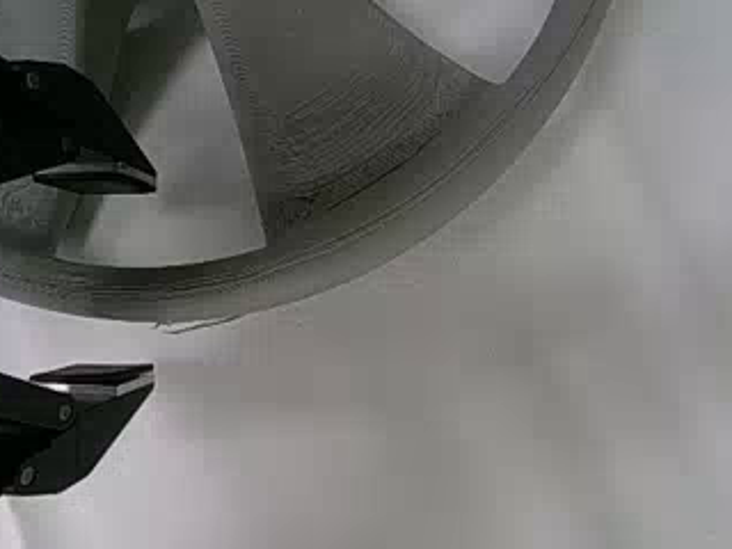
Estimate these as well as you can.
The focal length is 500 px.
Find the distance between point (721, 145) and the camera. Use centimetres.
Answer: ~17.2 centimetres
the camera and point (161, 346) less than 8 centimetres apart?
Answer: no
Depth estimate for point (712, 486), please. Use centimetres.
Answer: ~16.1 centimetres
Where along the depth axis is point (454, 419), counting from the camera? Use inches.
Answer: ~6.6 inches
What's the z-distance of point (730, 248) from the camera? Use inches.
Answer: ~6.6 inches
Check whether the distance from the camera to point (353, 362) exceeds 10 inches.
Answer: no
